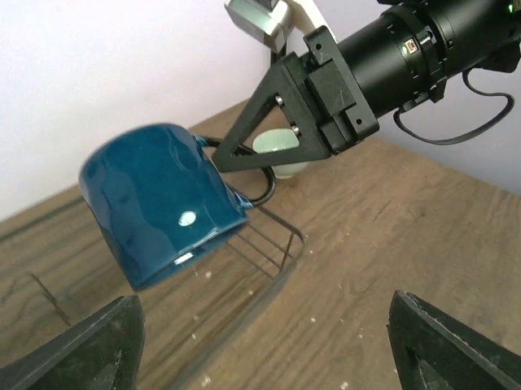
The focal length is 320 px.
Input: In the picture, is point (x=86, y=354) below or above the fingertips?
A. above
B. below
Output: B. below
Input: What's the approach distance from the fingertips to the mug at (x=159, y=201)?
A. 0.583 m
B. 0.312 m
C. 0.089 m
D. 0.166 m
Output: C. 0.089 m
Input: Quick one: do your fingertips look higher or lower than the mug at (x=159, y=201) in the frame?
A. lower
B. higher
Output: A. lower
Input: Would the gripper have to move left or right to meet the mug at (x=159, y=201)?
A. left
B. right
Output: A. left
